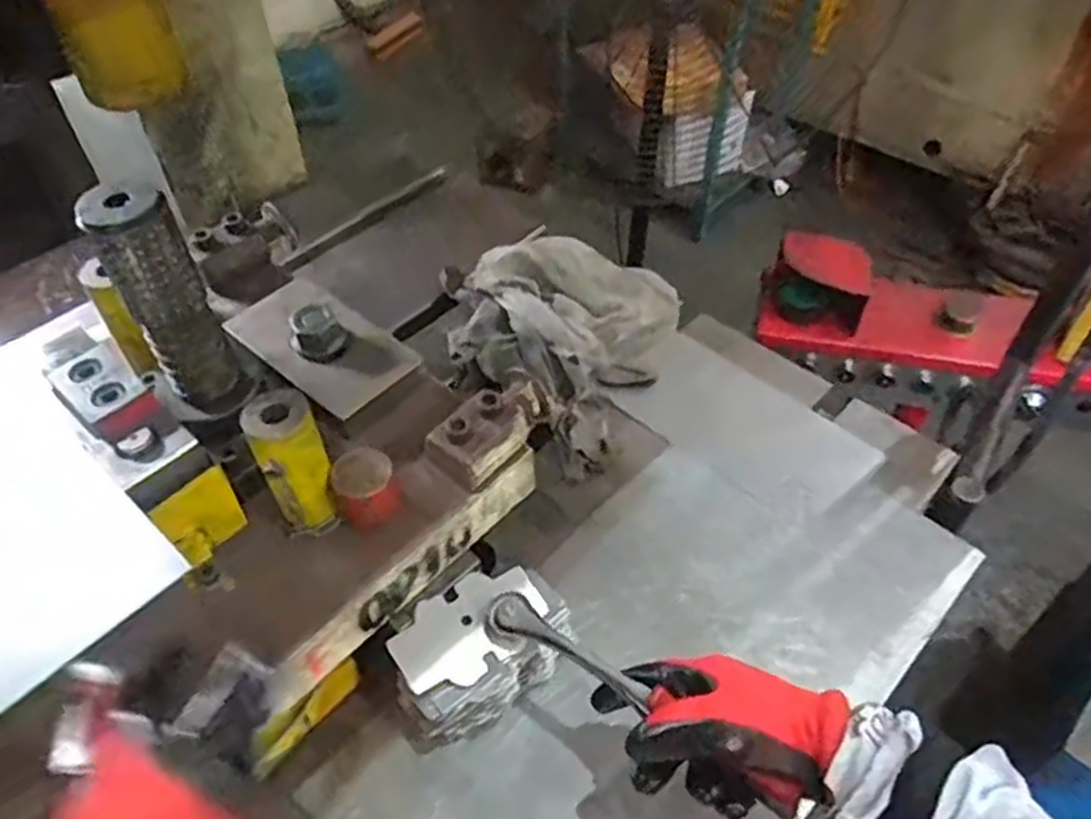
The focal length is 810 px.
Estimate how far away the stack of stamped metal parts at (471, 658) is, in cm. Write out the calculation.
Edge pixels: (398, 703), (566, 604)
True span: about 13.6 cm
Apparent span = sqrt((566 - 398)^2 + (703 - 604)^2) = 195 px
Distance = focal length * true span / apparent span = 810 * 13.6 / 195 = 56.5 cm
